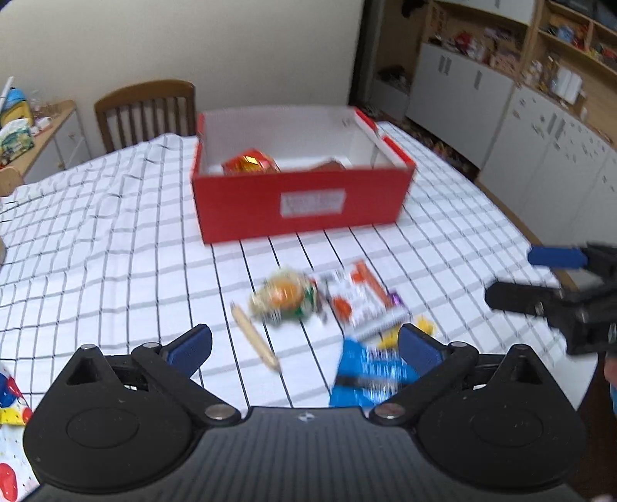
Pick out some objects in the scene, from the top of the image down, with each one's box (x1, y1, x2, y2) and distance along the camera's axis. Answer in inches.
1. white cabinet: [406, 44, 513, 167], 70.8 in
2. white cabinet: [369, 78, 410, 121], 99.0 in
3. wooden chair: [94, 80, 196, 153], 37.2 in
4. white cabinet: [479, 87, 563, 215], 51.5 in
5. red box: [191, 107, 415, 244], 12.4 in
6. red snack bag: [222, 149, 279, 174], 16.2 in
7. white and red package: [320, 261, 409, 340], 11.2 in
8. clear plastic food bag: [249, 269, 322, 325], 11.3 in
9. wooden stick: [230, 303, 281, 373], 11.2 in
10. blue snack package: [330, 339, 420, 409], 9.4 in

